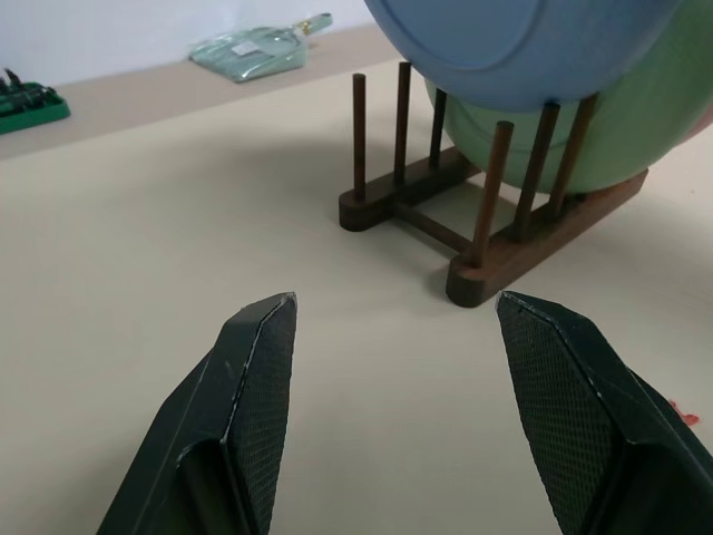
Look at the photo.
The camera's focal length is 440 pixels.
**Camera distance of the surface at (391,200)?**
29.0 centimetres

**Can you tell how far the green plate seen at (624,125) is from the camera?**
22.6 centimetres

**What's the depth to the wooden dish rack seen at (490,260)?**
23.3 centimetres

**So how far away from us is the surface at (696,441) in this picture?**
6.0 centimetres

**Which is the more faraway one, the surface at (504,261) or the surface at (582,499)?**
The surface at (504,261)

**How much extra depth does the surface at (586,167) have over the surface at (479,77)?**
4.9 centimetres

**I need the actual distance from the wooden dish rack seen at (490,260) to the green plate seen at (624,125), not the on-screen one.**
9.8 centimetres

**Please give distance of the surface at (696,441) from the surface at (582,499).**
1.9 centimetres

